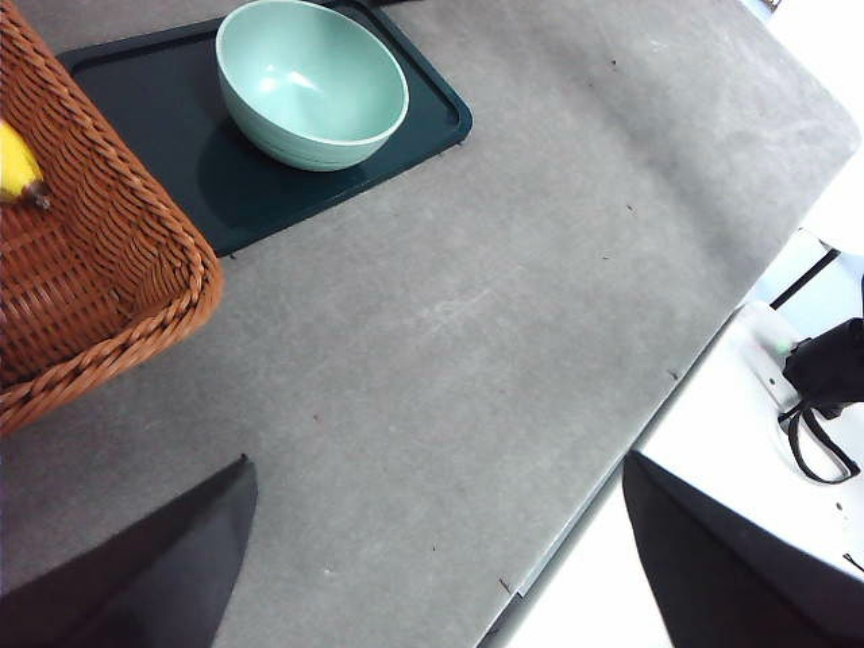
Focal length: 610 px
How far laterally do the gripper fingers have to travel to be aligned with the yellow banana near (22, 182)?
left 20.2 centimeters
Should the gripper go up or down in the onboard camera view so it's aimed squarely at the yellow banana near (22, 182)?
up
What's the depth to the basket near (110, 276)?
~32.1 centimeters
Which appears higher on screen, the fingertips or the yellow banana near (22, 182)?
the yellow banana near (22, 182)
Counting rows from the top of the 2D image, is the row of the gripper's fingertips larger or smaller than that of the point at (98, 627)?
smaller
